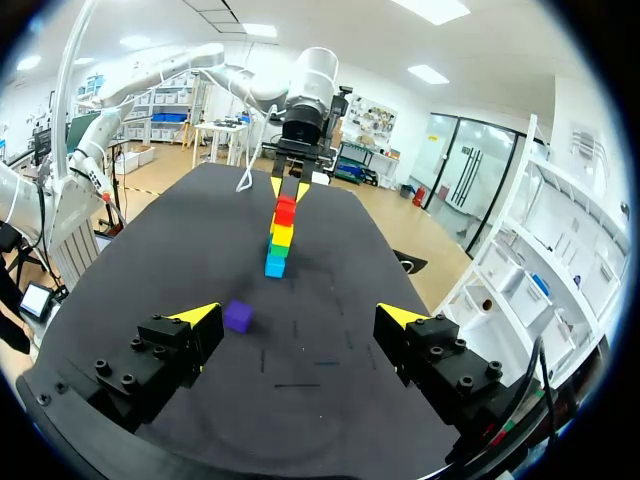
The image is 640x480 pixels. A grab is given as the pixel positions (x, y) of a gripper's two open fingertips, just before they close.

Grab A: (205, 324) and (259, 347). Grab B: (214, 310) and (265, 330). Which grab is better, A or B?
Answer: B

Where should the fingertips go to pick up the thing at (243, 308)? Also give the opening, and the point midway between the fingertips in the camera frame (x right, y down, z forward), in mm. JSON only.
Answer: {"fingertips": [[222, 312], [257, 328]], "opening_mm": 54, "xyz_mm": [-92, 120, 262]}

